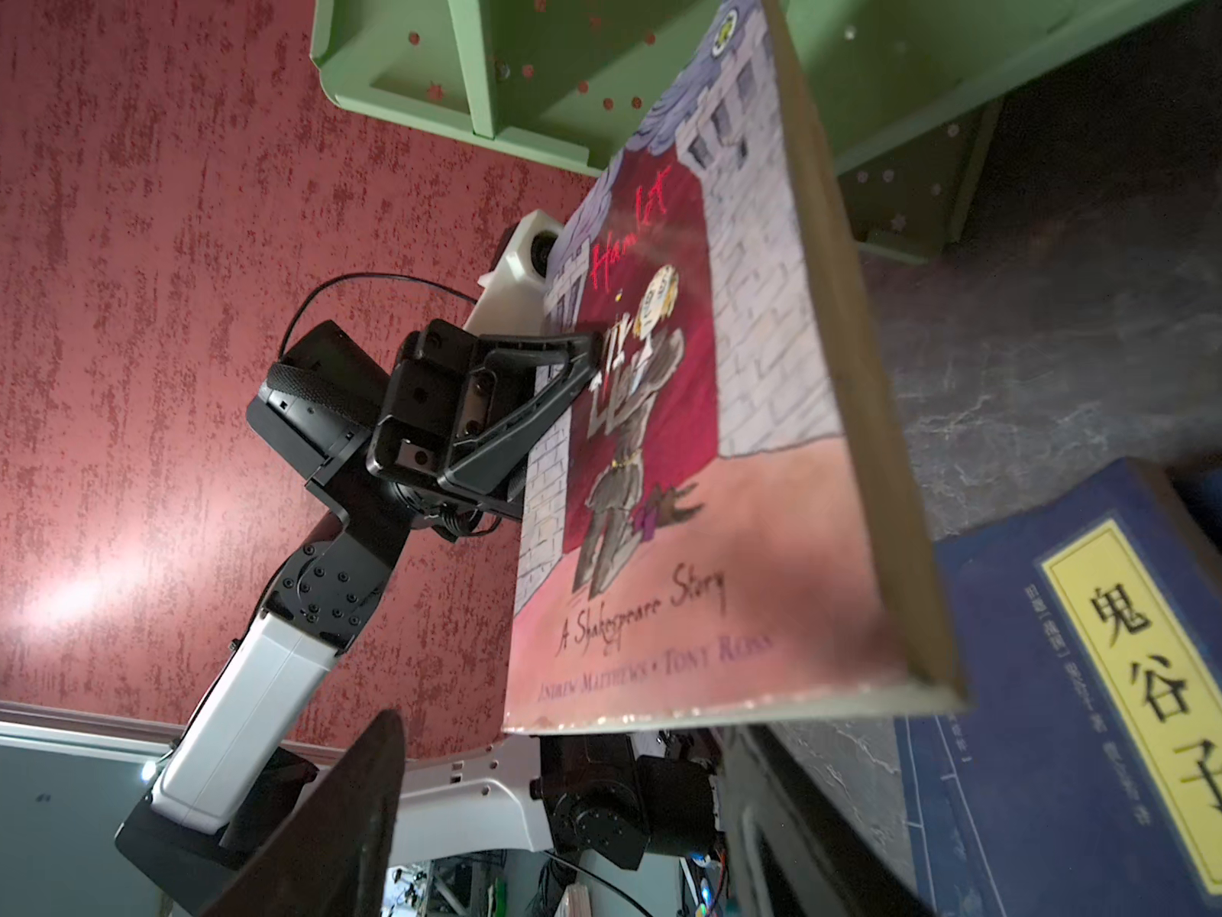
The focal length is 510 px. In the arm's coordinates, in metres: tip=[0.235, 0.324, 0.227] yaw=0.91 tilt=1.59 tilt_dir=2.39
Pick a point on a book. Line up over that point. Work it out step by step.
Book: at (729, 590)
Spot straight below the gripper: right of the image
Error right in the image ≈ 0.035 m (measured parallel to the ground, though from here the point appears left of the landing spot)
Error up in the image ≈ 0.002 m
Image right, in the arm's axes = (cos(yaw), sin(yaw)) = (cos(0.91), sin(0.91)) = (0.614, 0.790)
Image up, in the arm's axes = (-sin(yaw), cos(yaw)) = (-0.790, 0.614)
Move = error right × image right + error up × image up = 0.035 × (0.614, 0.790) + 0.002 × (-0.790, 0.614) = (0.020, 0.029) m
Target = tip + move = (0.235, 0.324) + (0.020, 0.029) = (0.255, 0.353) m
Length of the move = √(0.020² + 0.029²) = 0.035 m
Already lined up (within 0.02 m)? 0.035 ≥ 0.02, so no
